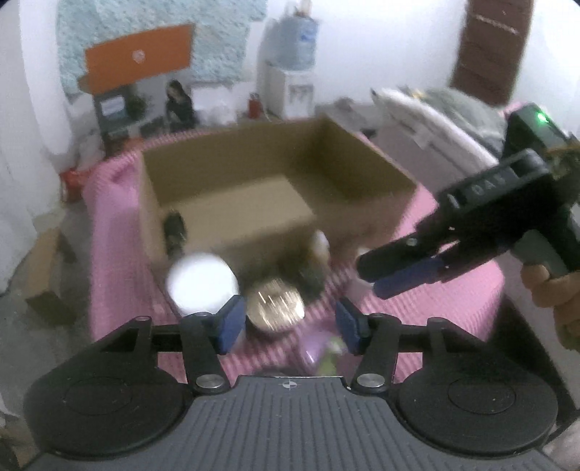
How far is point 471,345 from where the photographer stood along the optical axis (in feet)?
0.240

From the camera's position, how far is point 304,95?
171.1 cm

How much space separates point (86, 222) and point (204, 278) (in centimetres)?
116.9

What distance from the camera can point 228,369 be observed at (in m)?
0.259

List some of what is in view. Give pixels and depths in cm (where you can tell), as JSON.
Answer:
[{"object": "open cardboard box", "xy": [363, 188], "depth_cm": 40.9}, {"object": "gold-lidded jar", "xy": [273, 304], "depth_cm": 26.1}, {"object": "water dispenser", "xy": [290, 73]}, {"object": "seated person", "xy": [179, 104], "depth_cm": 101.6}, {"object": "pink striped cloth", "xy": [120, 254], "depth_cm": 34.2}, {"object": "small cardboard box", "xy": [46, 278]}]

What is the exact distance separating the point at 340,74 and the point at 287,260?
7.023 feet

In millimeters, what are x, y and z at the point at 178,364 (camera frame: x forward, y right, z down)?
(249, -118, 125)

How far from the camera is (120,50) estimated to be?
67.7cm

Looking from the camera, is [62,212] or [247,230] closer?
[247,230]

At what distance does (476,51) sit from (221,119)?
108.00 inches

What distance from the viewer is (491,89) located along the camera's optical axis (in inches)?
78.40

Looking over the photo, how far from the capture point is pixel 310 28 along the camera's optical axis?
1.349m

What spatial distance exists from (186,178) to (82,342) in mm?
707

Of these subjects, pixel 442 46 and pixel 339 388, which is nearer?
pixel 339 388

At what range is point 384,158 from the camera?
349 millimetres

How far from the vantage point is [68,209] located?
101.7cm

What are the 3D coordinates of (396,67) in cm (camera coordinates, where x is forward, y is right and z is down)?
(201.9, 95.0, -159.4)

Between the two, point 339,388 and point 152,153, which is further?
point 152,153
